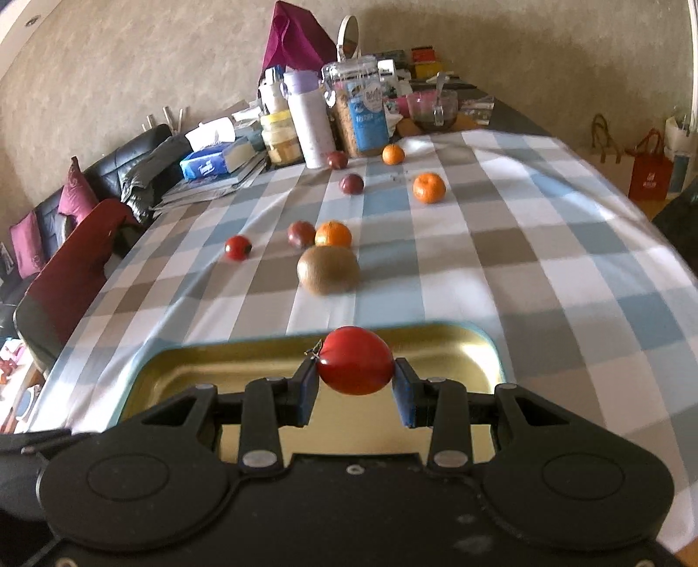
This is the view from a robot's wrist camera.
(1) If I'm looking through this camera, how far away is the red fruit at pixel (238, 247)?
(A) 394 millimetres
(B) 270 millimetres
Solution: A
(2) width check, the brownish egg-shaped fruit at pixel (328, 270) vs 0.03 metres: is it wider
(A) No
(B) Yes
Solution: B
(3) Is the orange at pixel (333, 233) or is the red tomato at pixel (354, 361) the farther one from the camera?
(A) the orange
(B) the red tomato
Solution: A
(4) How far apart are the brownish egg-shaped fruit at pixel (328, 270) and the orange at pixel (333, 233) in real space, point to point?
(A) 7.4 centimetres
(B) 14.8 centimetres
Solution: A
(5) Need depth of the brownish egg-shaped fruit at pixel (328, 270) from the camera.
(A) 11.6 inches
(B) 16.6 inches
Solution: A
